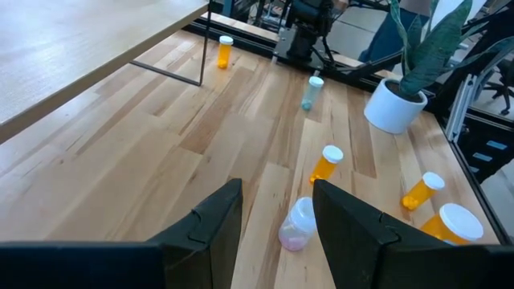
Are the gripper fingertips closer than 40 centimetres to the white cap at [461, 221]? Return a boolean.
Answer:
True
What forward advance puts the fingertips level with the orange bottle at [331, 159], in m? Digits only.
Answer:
0.212
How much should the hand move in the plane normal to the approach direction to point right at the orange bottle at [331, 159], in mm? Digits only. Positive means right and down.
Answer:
[82, 74]
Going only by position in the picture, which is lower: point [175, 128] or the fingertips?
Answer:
The fingertips
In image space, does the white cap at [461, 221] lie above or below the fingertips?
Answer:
Below
